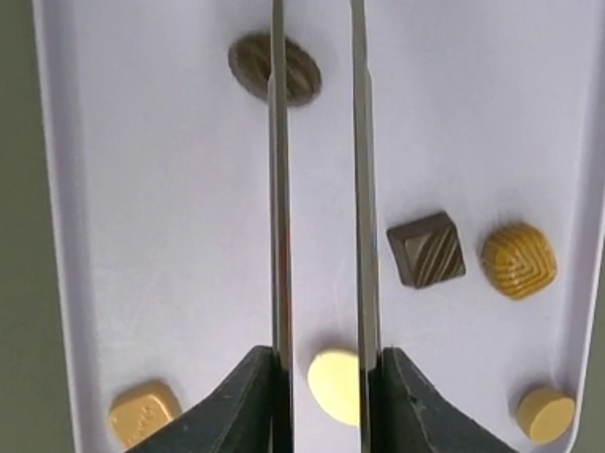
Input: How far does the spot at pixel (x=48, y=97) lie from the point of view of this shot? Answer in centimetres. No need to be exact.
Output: 23 centimetres
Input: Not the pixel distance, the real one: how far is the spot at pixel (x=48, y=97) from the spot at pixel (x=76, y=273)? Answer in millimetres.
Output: 66 millimetres
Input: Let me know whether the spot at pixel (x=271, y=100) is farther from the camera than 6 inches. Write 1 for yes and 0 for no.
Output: 1
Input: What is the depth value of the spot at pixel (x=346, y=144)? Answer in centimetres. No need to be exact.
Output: 25 centimetres
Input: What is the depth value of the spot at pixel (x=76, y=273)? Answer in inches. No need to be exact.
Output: 10 inches
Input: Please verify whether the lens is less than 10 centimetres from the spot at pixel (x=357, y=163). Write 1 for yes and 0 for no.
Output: 0
